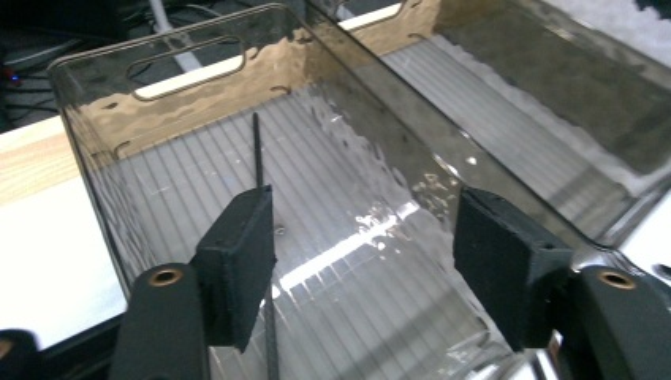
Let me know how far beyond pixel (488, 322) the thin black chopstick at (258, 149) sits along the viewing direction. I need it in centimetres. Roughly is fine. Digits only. 5
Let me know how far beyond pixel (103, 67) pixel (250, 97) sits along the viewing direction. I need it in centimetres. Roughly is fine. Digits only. 8
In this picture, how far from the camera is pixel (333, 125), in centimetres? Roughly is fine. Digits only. 26
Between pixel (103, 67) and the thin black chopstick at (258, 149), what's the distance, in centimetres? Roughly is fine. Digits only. 11
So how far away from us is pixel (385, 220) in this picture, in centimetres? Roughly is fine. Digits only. 24
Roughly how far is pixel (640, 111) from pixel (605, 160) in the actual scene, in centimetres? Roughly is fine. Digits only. 5
